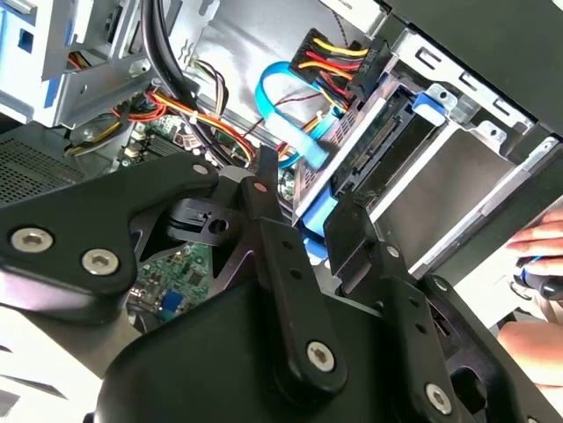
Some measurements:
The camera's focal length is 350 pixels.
Does pixel x=307, y=315 lie beyond 5 inches of the camera?
A: No
B: Yes
A
How far does the camera sit from pixel x=90, y=263?
A: 10.4 inches
B: 6.5 inches
C: 4.0 inches
D: 2.5 inches
D
please estimate depth for pixel x=135, y=83
A: 10.9 inches
B: 15.5 inches
A
